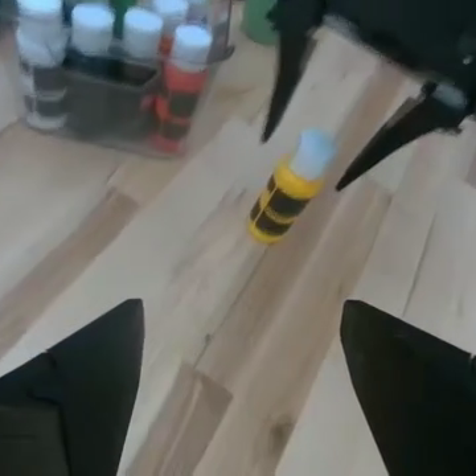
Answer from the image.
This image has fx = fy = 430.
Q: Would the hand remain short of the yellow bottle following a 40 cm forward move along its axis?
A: nope
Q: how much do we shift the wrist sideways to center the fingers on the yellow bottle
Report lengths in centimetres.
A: For the yellow bottle: 4.4 cm to the right.
